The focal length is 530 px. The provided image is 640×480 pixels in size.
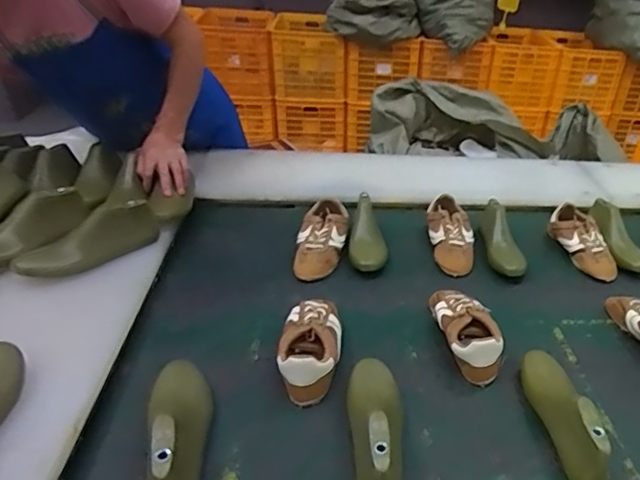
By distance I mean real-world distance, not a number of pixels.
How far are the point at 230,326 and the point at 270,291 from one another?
4.12 inches

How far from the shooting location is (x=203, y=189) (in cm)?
133.2

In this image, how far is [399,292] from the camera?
0.996m

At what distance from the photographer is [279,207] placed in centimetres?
127.3

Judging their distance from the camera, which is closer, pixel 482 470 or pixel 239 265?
pixel 482 470

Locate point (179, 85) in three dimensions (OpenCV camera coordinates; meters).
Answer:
(-0.289, -0.324, 1.226)

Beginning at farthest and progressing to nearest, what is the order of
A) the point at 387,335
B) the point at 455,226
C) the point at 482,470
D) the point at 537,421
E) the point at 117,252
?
the point at 455,226
the point at 117,252
the point at 387,335
the point at 537,421
the point at 482,470

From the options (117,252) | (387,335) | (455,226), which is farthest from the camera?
(455,226)

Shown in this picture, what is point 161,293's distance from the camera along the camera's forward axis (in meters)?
0.988

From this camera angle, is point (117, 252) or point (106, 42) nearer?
point (117, 252)

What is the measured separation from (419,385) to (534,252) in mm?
508

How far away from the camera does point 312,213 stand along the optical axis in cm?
114.3

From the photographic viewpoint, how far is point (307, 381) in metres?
0.755

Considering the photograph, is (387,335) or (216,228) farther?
(216,228)

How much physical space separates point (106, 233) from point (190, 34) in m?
0.444

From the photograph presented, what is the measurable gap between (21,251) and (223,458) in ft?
1.700

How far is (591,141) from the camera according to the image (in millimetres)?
1896

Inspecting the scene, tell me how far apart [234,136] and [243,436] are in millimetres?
868

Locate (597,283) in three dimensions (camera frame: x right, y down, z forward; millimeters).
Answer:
(579, 88, 1029)

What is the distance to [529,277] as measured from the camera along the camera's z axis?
1047 mm

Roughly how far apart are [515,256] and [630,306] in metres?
0.241

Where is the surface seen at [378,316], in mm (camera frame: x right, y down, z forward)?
(107, 138, 942)

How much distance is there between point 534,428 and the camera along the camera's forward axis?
2.361 ft
